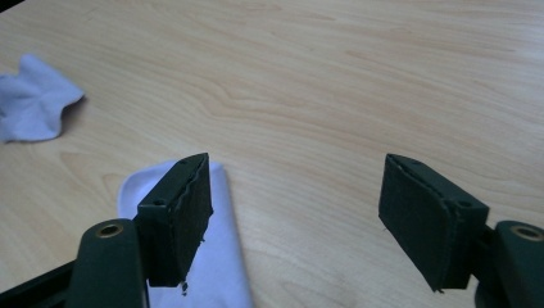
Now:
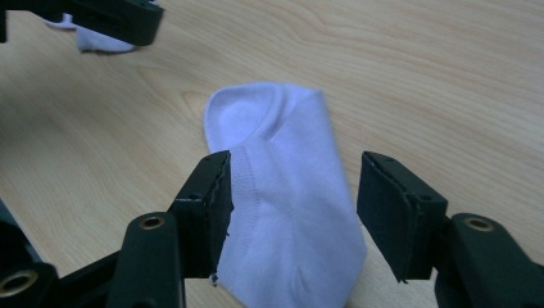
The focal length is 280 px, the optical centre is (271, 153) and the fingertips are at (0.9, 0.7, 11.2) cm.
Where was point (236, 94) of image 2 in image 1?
[149, 174]
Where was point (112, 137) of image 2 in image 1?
[31, 229]
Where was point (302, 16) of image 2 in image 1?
[212, 91]
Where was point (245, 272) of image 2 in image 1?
out of view
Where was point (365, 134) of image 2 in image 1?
[261, 199]
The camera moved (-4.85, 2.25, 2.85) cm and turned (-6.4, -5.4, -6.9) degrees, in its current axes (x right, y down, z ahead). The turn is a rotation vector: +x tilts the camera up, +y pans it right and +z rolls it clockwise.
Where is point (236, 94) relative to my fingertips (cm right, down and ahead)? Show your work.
Same point in image 1: (149, 174)
Lens distortion: small
Without the rotation = (149, 174) rotated by (6.4, 5.4, 6.9) degrees = (179, 130)
Shift in x = 179 - 236 = -57 px
Pixels from centre = 179 - 271 = -92 px
Depth = (focal length × move right - pixels from centre × move ahead) / shift = (280 × (-4.85) - (-92) × 2.85) / (-57) = (-1358 - (-262.2)) / (-57) = -1095.8 / (-57) = 19.2 cm
Right of the camera = (x - centre x) × depth / focal length = (236 - 271) × 19.2 / 280 = -2.4 cm
Down from the camera = (y - centre y) × depth / focal length = (94 - 153) × 19.2 / 280 = -4.0 cm
Offset = (right, down, depth) - fingertips = (-2.4, -4.0, 19.2) - (0.9, 0.7, 11.2) = (-3.3, -4.7, 8.0) cm
If I closed now, would that point be between the fingertips? no
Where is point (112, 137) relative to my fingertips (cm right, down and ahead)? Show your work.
Same point in image 1: (31, 229)
Lens distortion: small
Without the rotation = (31, 229) rotated by (6.4, 5.4, 6.9) degrees = (72, 167)
Shift in x = 72 - 112 = -40 px
Pixels from centre = 72 - 271 = -199 px
Depth = (focal length × move right - pixels from centre × move ahead) / shift = (280 × (-4.85) - (-199) × 2.85) / (-40) = (-1358 - (-567.15)) / (-40) = -790.85 / (-40) = 19.8 cm
Right of the camera ≈ -11.4 cm
Down from the camera ≈ -1.1 cm
Offset = (right, down, depth) - fingertips = (-11.4, -1.1, 19.8) - (0.9, 0.7, 11.2) = (-12.3, -1.8, 8.6) cm
If I closed now, would that point be between the fingertips? no
